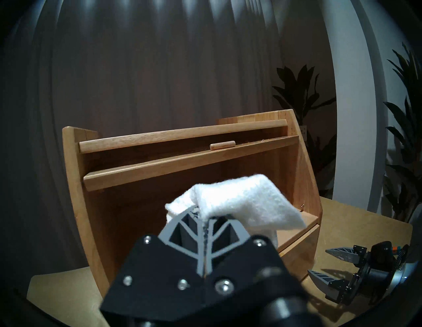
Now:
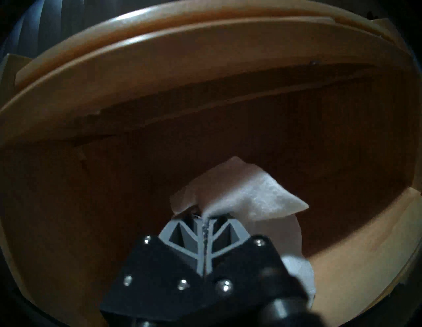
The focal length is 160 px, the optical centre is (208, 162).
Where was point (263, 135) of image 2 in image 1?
[204, 170]
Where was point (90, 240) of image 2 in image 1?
[109, 241]
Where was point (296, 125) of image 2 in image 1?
[226, 165]
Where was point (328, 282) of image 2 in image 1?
hidden
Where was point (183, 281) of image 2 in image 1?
on the gripper
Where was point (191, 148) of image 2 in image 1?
[151, 178]
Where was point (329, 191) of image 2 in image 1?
hidden
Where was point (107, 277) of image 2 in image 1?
[117, 264]
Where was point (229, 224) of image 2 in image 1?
on the gripper
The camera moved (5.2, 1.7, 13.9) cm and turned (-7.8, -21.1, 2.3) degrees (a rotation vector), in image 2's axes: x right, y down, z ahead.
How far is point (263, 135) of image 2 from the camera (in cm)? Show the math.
Same point in image 1: (204, 170)
Lens distortion: small
Corrected for the turn = (204, 170) rotated by (7.8, 21.1, -2.3) degrees = (265, 147)
Shift in y = 147 - 135 = 12 px
Pixels from centre = 147 - 162 = -15 px
Depth = (focal length * move down - pixels from centre * move ahead) / shift = (160 * 1.7 - (-15) * 13.9) / 12 = (272 - (-208.5)) / 12 = 480.5 / 12 = 40.0 cm
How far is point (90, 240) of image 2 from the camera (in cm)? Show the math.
Same point in image 1: (109, 241)
Lens distortion: too large to triangulate
Depth by eye ~ 12.5 cm
